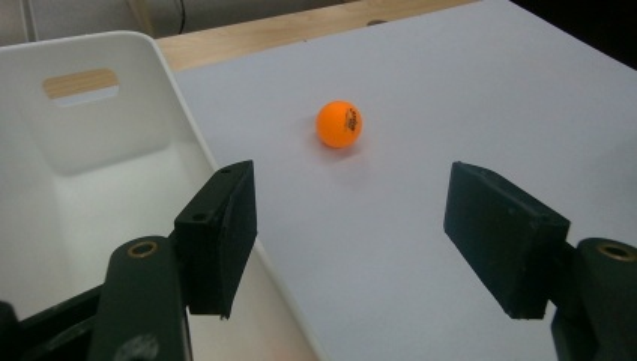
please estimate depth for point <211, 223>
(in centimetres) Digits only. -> 7.0
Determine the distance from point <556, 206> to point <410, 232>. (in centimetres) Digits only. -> 14.4
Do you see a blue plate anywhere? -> No
